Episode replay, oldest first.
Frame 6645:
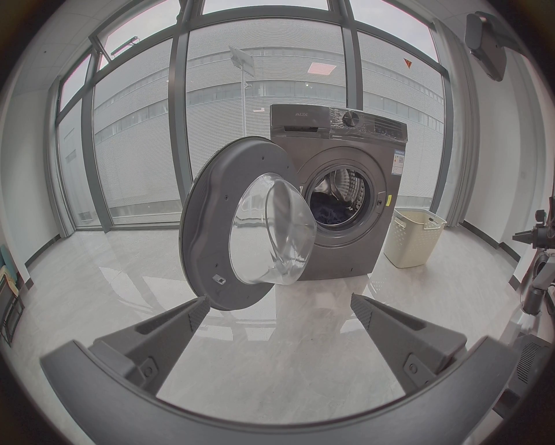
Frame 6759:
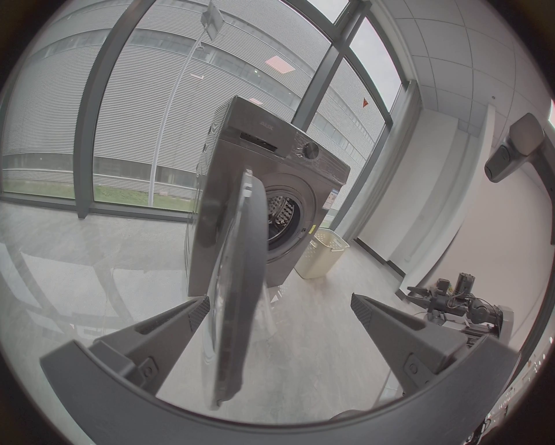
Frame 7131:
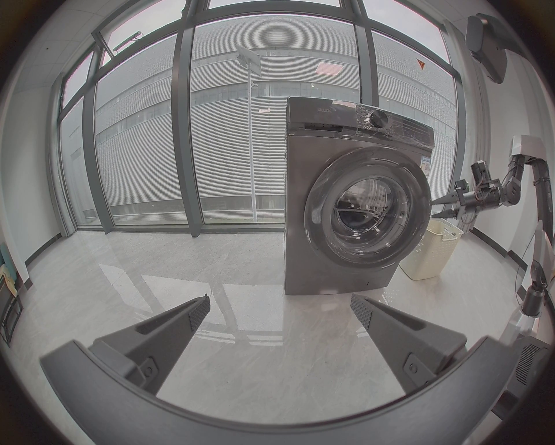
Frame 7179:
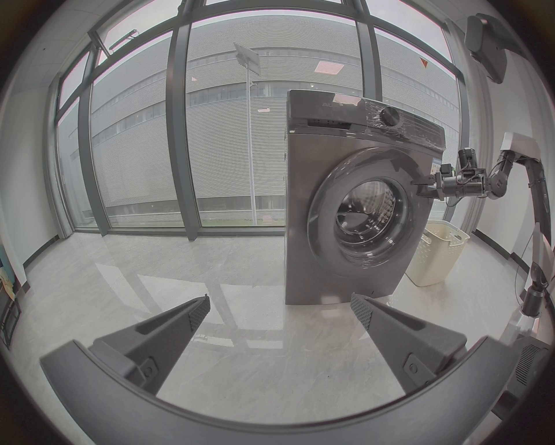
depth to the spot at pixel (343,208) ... 0.450 m.
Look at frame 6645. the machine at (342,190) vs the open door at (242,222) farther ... The machine.
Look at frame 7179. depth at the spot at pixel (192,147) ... 1.032 m.
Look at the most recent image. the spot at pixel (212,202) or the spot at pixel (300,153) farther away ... The spot at pixel (212,202).
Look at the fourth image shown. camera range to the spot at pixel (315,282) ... 0.585 m.
